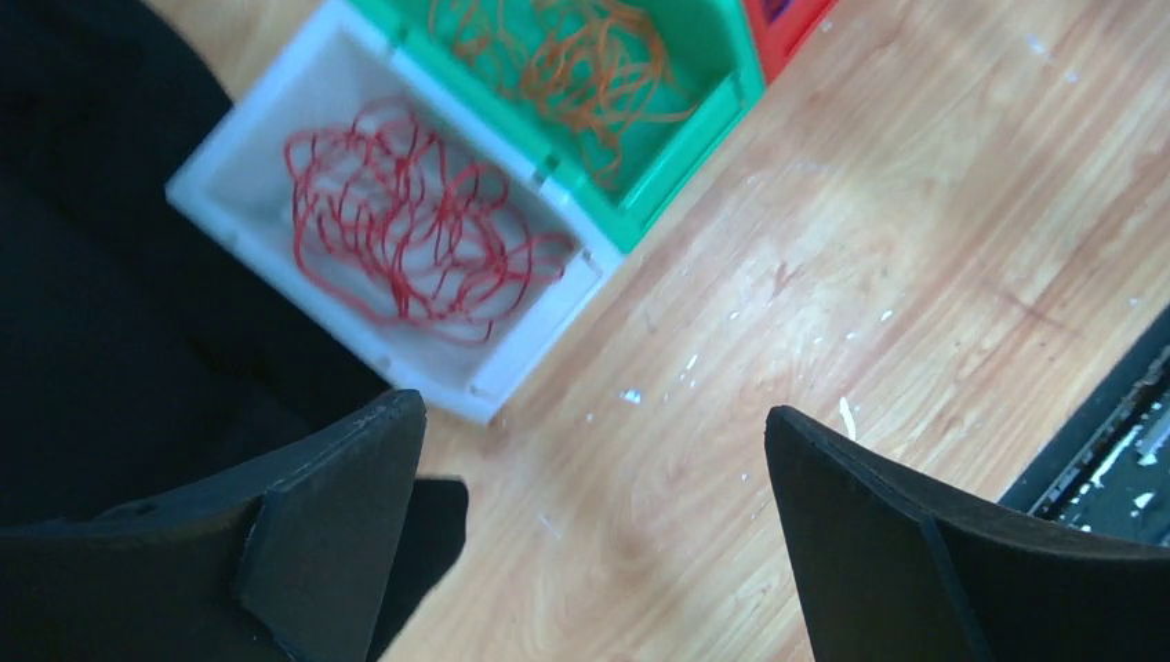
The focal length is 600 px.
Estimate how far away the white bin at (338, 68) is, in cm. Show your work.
Actual size: about 18.4 cm
Edges: (248, 94), (549, 348)
Size in the image = sqrt((549 - 248)^2 + (348 - 94)^2) = 394 px
Distance = focal length * actual size / size in the image = 600 * 18.4 / 394 = 28.0 cm
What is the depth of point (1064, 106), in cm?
36.9
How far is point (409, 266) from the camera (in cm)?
34.4
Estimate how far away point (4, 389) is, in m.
0.157
